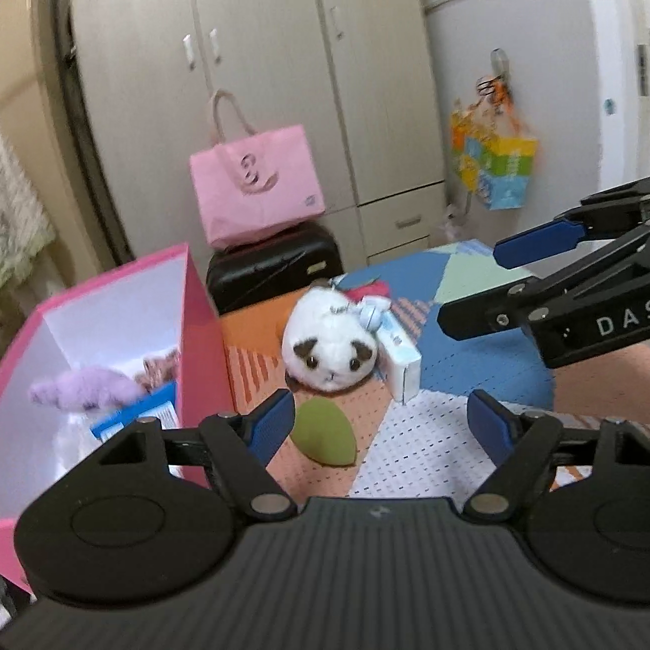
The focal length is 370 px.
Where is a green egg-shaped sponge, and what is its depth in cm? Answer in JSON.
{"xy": [325, 433], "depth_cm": 22.9}
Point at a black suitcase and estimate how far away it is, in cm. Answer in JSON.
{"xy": [272, 264], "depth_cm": 87.9}
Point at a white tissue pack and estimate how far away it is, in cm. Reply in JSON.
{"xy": [401, 362], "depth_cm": 25.9}
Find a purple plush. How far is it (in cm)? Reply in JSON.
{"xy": [86, 390], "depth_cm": 22.2}
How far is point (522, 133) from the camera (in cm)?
79.7
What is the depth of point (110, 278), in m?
0.31
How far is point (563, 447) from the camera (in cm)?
8.9
